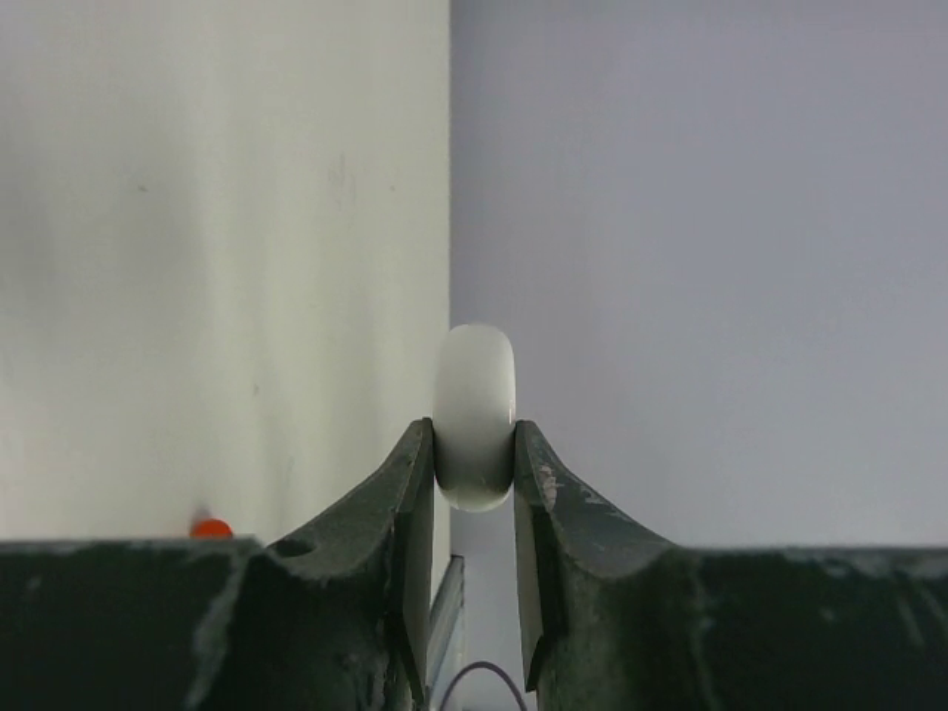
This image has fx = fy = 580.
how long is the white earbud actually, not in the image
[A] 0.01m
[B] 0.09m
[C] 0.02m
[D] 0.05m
D
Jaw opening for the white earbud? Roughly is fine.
0.02m
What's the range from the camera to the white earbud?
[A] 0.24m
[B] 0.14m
B
